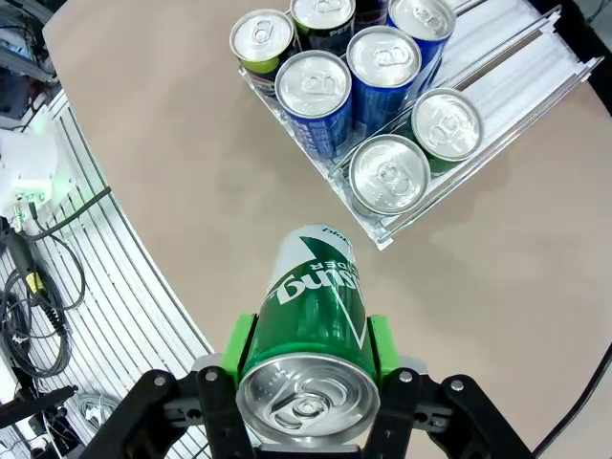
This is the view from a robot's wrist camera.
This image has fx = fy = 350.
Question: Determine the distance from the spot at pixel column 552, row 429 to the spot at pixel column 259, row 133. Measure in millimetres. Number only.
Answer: 538

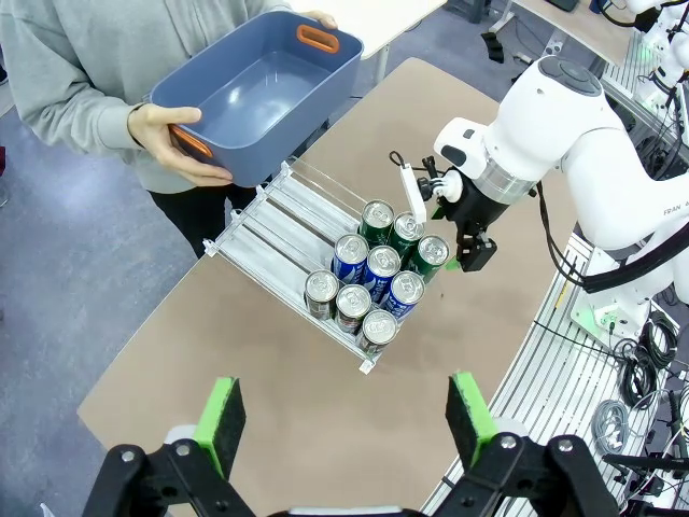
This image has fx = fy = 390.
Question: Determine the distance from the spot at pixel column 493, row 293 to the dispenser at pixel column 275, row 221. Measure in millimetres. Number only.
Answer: 452

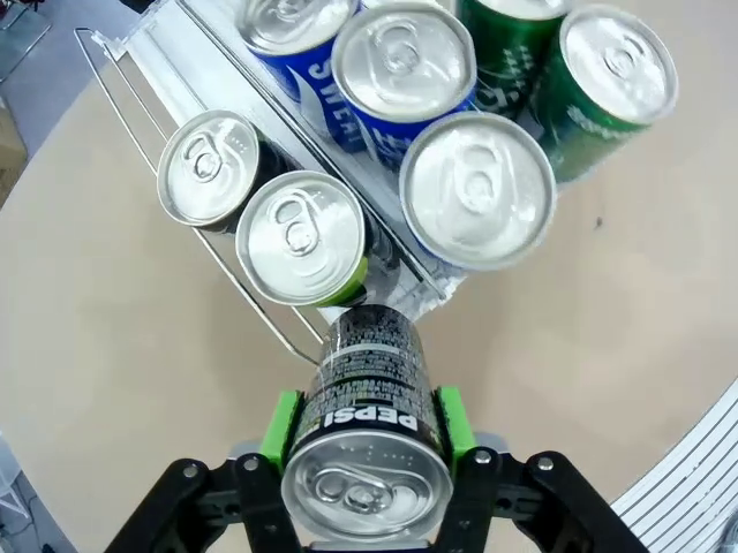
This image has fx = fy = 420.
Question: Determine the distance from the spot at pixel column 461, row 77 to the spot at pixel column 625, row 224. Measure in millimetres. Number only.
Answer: 195

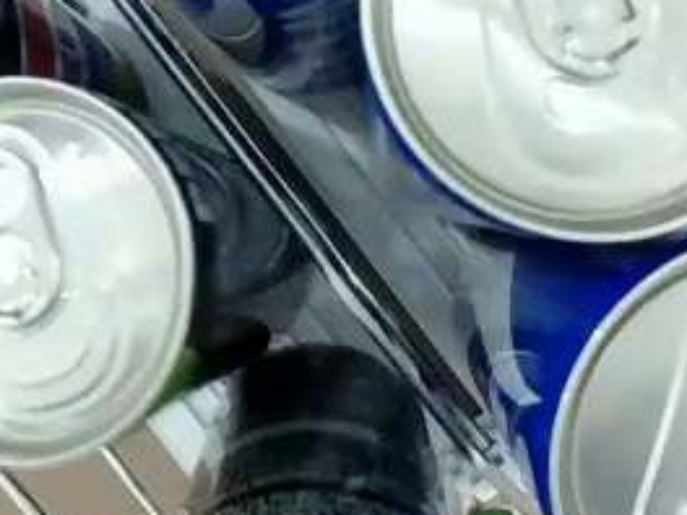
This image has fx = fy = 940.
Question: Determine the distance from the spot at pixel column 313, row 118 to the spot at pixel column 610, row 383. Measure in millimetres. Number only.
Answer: 147

